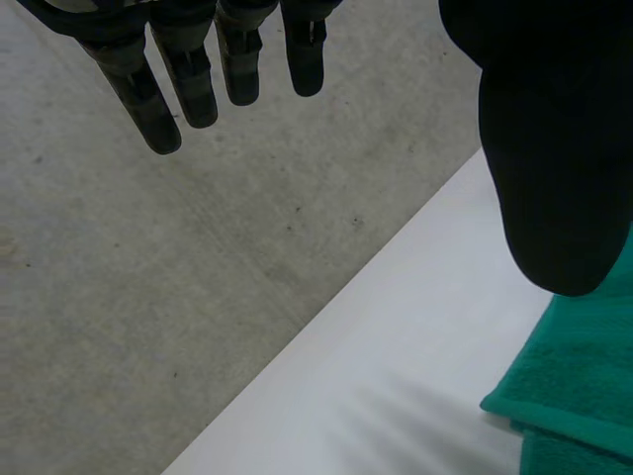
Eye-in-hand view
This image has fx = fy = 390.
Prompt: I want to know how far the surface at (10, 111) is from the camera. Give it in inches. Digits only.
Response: 23

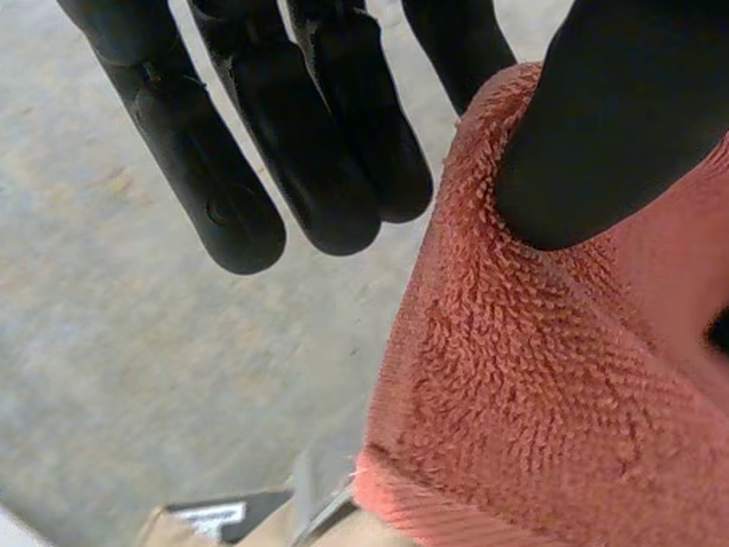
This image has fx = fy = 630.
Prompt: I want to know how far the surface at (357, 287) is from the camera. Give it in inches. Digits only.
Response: 28

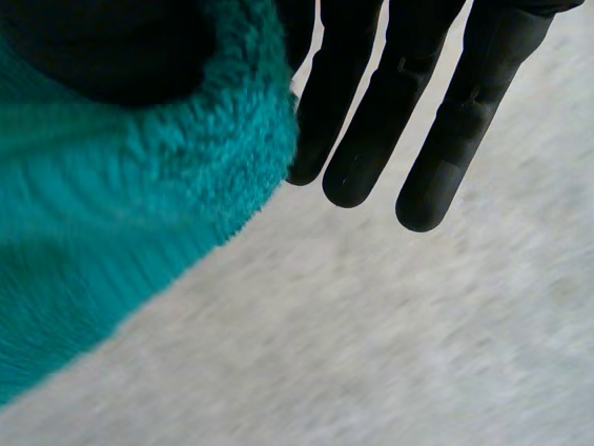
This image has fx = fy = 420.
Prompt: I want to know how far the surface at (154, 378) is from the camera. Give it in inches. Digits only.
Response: 21

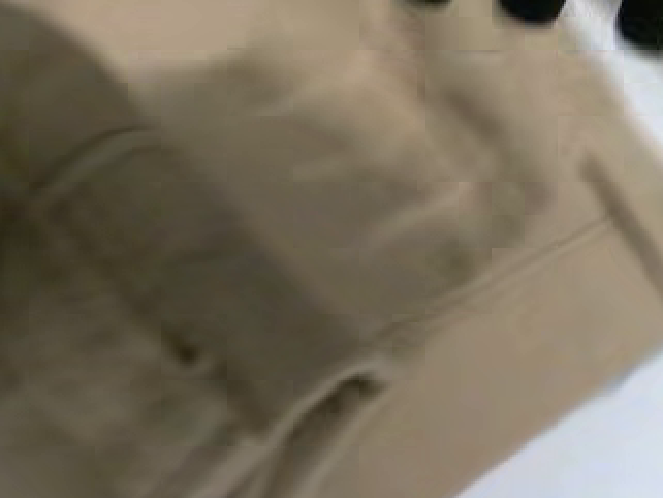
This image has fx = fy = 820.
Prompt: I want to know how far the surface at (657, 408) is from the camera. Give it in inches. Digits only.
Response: 11

